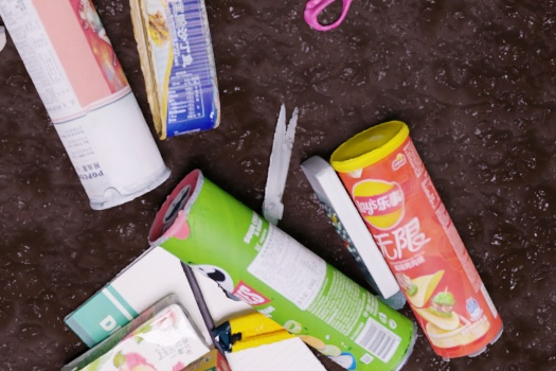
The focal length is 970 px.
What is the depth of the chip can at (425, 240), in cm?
85.8
